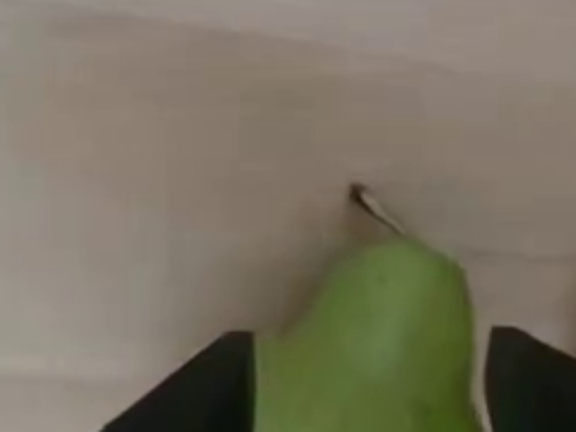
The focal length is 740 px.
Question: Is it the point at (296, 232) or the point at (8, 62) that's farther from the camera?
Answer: the point at (296, 232)

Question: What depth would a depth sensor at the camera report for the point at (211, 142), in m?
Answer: 0.182 meters

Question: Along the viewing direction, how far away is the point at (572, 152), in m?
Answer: 0.201 meters

